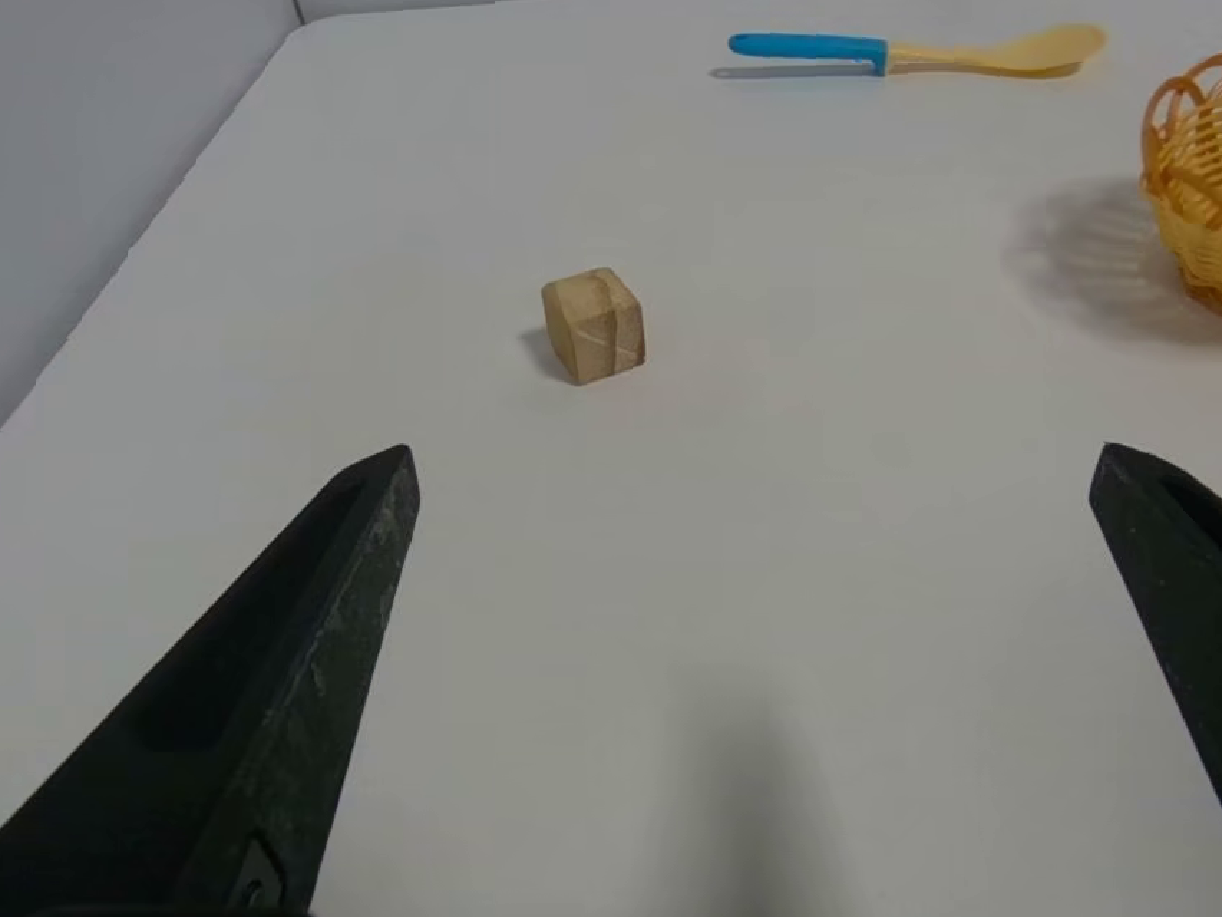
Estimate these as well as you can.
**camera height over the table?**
Roughly 19.8 centimeters

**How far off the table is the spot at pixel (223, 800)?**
Roughly 13.5 centimeters

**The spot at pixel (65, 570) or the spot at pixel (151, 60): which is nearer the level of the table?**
The spot at pixel (65, 570)

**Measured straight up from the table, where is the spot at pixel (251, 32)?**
Roughly 1.6 centimeters

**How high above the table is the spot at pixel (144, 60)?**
Roughly 4.6 centimeters

